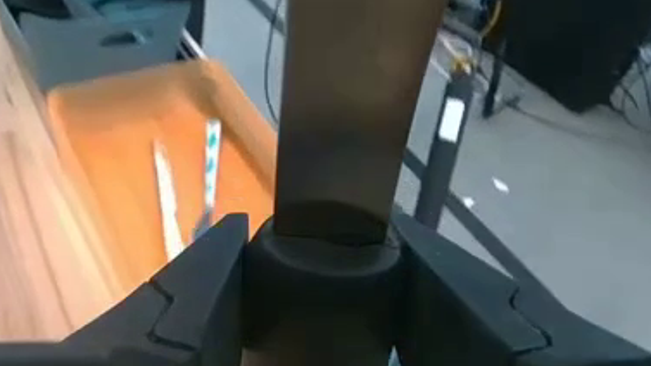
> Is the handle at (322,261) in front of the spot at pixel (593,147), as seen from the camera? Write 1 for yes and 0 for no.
1
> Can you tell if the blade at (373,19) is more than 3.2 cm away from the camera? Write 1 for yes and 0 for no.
1
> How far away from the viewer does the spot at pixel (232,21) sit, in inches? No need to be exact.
93 in
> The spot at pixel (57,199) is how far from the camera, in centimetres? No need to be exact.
50 cm
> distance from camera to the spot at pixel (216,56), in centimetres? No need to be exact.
217 cm
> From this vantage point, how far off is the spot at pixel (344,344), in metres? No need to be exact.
0.09 m
